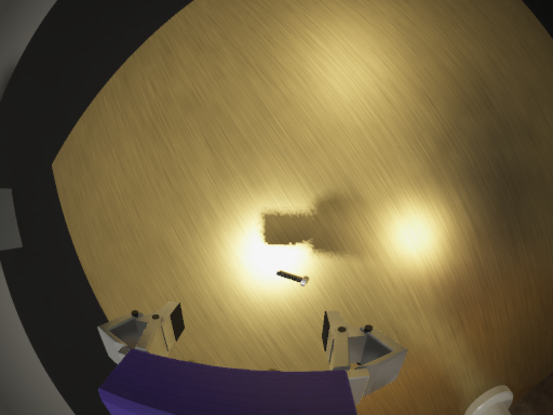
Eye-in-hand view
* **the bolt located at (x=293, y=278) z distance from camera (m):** 0.256
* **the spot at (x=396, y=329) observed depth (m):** 0.236
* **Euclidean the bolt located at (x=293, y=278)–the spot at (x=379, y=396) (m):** 0.215
